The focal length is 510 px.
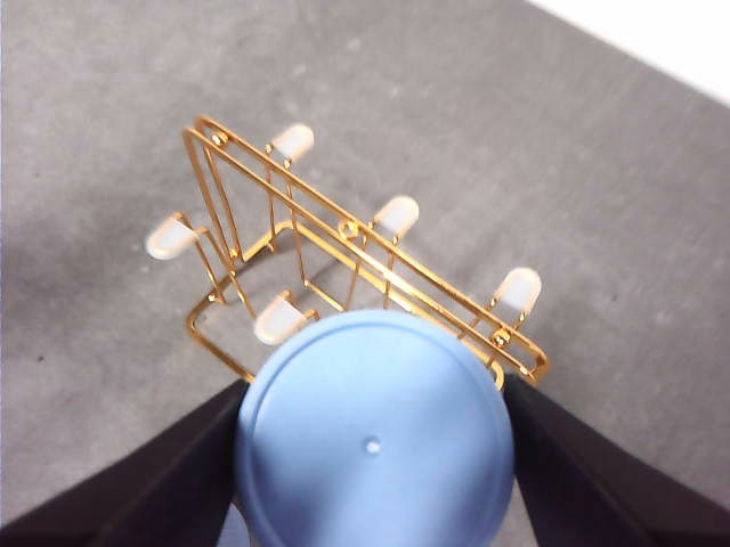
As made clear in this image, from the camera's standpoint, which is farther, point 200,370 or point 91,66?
point 91,66

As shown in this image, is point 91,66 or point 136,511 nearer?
point 136,511

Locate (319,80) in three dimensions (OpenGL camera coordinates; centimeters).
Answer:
(-5.6, 20.0, -53.6)

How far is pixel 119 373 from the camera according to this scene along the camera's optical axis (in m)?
0.39

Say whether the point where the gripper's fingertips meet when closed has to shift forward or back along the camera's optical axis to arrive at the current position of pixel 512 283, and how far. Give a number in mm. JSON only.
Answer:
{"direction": "forward", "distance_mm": 155}

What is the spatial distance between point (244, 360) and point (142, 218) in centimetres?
16.4

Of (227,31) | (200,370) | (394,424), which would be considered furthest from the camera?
(227,31)

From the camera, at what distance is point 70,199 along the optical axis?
45.6 centimetres

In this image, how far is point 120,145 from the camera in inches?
19.13

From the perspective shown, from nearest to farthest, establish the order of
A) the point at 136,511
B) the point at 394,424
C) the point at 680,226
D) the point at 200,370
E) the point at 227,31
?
the point at 136,511 < the point at 394,424 < the point at 200,370 < the point at 680,226 < the point at 227,31

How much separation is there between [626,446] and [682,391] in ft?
0.22

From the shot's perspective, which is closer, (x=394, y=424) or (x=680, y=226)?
(x=394, y=424)

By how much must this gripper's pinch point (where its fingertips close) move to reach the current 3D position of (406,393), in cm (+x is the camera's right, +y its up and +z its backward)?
(0.6, 0.5, 2.0)

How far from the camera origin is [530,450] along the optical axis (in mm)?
101

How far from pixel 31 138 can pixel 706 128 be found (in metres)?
0.66

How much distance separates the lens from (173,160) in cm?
48.1

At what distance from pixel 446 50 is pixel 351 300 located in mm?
314

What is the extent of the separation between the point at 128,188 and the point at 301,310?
19.9cm

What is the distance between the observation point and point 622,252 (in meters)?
0.45

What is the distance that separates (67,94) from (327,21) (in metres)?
0.28

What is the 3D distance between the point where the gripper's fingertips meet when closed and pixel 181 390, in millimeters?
304

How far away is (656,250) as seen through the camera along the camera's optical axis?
0.46 m

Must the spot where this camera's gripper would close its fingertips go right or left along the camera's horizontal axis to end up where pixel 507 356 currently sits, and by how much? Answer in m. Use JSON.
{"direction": "right", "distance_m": 0.059}

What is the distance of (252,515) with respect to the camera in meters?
0.10

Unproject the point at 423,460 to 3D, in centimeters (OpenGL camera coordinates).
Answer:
(1.0, -3.7, -10.0)

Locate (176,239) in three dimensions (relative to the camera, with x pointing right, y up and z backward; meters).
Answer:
(-0.105, 0.017, -0.275)

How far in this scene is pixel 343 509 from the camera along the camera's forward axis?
3.87 inches
